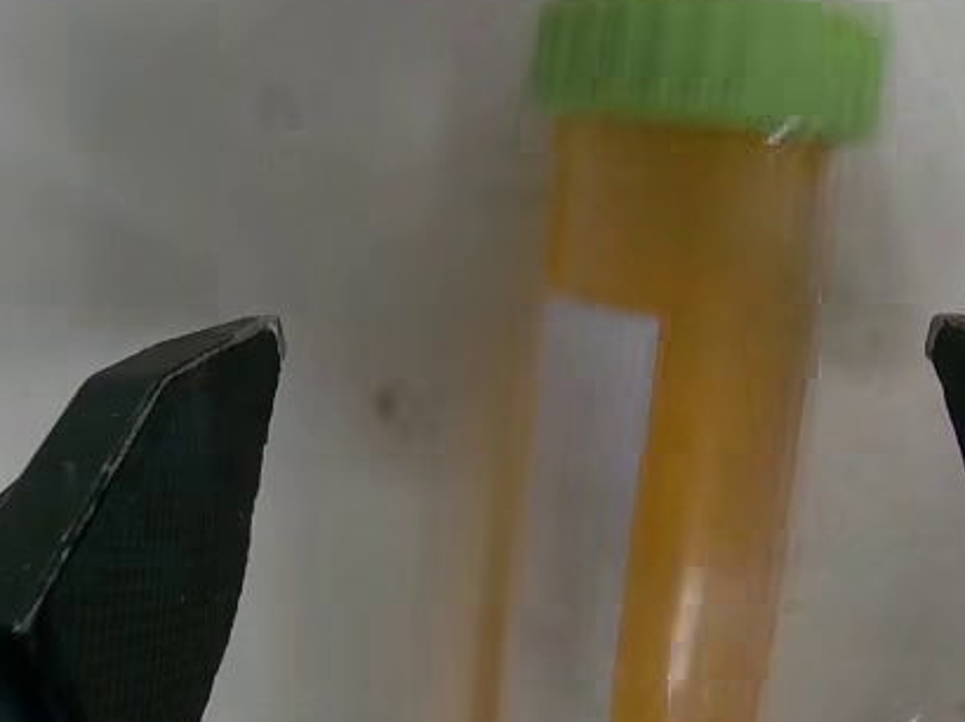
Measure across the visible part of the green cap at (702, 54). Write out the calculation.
Actual size ≈ 3.4 cm
Opposite edges: (541, 38), (878, 73)
Apparent size = √((878 - 541)² + (73 - 38)²) = 339 px
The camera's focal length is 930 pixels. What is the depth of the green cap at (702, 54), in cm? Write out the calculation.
Distance from the camera = focal length · actual size / apparent size = 930 · 3.4 / 339 = 9.3 cm
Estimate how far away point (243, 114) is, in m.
0.113
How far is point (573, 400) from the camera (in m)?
0.098
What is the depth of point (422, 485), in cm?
11.6
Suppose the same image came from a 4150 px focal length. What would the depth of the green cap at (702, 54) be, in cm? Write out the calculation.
Distance from the camera = focal length · actual size / apparent size = 4150 · 3.4 / 339 = 41.6 cm
